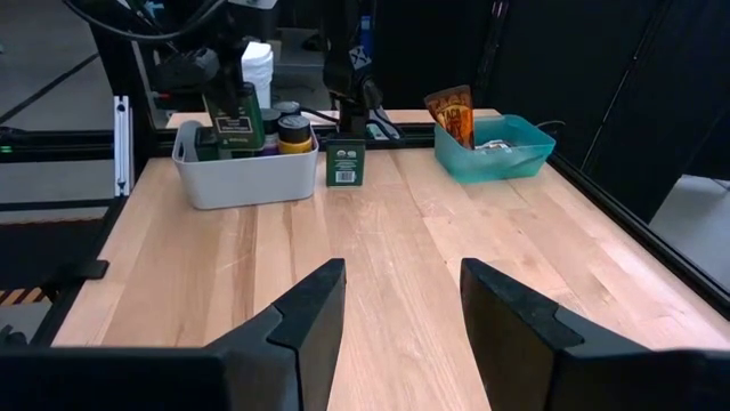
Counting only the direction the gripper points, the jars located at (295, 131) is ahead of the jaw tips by 41 centimeters.
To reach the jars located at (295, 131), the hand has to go left.
